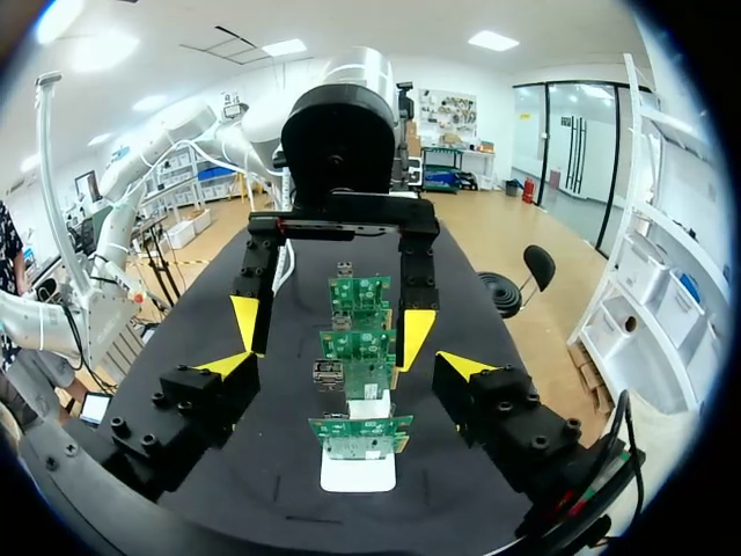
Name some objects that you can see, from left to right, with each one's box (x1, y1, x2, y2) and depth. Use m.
- white storage bin: [167, 220, 196, 249]; 2.536 m
- white storage bin: [192, 209, 212, 234]; 2.985 m
- green circuit board: [309, 416, 413, 460]; 0.149 m
- white plastic stand: [320, 389, 396, 493]; 0.193 m
- green circuit board: [320, 330, 396, 361]; 0.201 m
- green circuit board: [329, 277, 390, 312]; 0.265 m
- green circuit board: [343, 354, 396, 400]; 0.228 m
- black stool: [478, 246, 556, 319]; 1.003 m
- black trash bin: [505, 180, 522, 197]; 3.478 m
- red fire extinguisher: [522, 177, 535, 204]; 3.199 m

